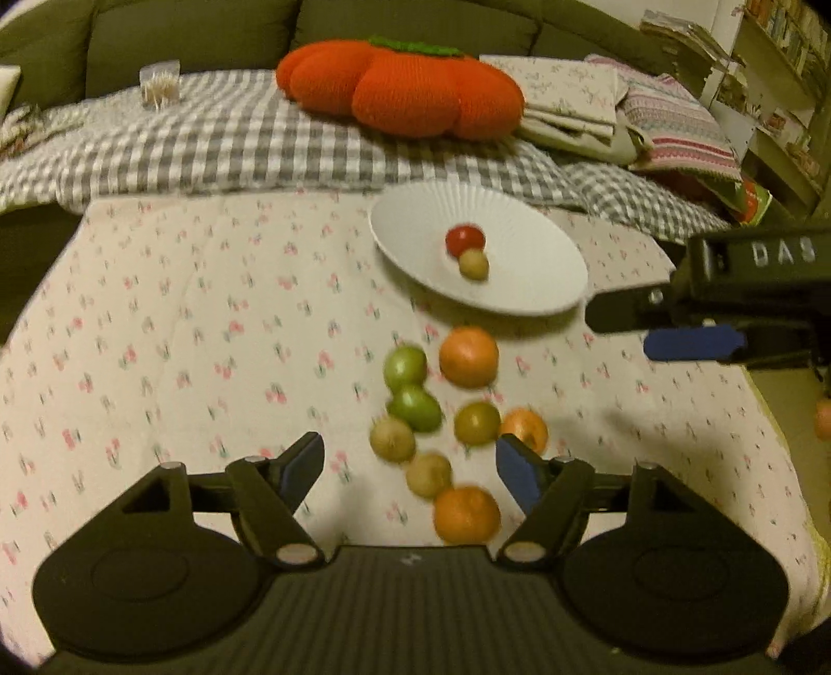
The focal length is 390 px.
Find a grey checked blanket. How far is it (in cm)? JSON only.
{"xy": [233, 139], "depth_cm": 37.1}
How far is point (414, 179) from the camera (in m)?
0.42
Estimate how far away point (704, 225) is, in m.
0.57
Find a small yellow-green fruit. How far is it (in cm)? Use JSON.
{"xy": [473, 264], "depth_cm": 33.4}
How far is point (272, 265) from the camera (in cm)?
32.0
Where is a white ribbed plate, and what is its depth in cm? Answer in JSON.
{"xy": [415, 207], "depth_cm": 37.3}
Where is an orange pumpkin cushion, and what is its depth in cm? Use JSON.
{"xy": [405, 93], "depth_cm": 36.7}
